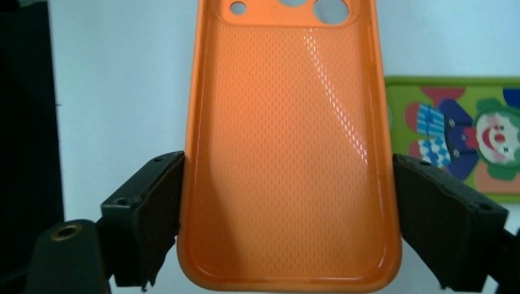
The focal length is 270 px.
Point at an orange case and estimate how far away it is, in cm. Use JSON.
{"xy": [290, 223], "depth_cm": 8.4}
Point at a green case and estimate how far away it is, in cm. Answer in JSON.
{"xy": [454, 114], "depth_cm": 15.2}
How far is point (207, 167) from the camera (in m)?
0.09
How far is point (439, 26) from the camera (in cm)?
17.7
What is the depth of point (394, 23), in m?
0.18
